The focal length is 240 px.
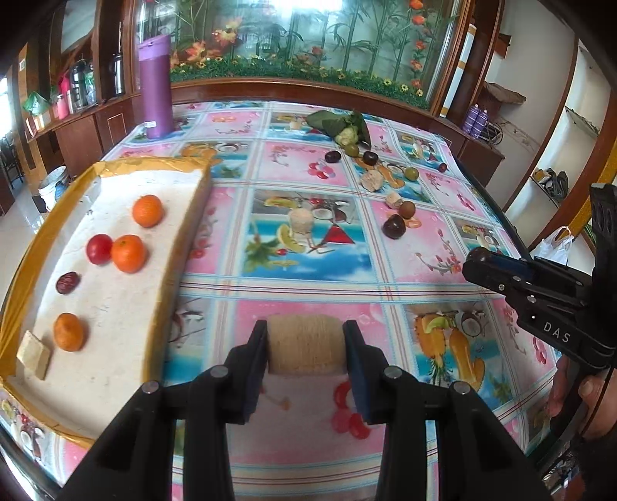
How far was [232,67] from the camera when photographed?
0.87m

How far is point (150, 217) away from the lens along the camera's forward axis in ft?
0.66

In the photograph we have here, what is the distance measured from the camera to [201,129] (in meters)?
0.38

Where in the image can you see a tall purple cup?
[155, 87]

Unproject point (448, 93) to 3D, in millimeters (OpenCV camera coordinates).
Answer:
(947, -1138, 1029)

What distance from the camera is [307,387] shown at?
5.90 inches

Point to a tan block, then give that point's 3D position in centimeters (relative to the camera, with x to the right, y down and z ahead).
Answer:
(307,345), at (0.1, 3.3, 9.5)

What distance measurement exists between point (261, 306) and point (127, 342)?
116mm

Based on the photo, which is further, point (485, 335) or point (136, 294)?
point (485, 335)

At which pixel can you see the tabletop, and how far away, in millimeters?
(309, 278), 208 millimeters

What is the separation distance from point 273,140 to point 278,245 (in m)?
0.25

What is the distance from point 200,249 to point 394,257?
0.20 m

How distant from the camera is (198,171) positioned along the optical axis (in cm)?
24.6

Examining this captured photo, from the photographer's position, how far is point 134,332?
146 millimetres

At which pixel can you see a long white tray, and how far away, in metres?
(116,308), 0.153 metres

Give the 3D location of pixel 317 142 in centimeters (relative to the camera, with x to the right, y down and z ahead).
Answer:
(2.3, -22.5, 39.1)

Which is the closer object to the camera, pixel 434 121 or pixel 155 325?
pixel 155 325

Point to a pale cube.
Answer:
[34,353]

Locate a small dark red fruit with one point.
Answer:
[68,282]

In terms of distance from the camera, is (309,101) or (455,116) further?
(455,116)

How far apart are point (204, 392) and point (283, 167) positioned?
0.31 meters

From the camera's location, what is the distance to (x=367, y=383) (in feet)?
0.24

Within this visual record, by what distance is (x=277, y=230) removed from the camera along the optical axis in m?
0.24
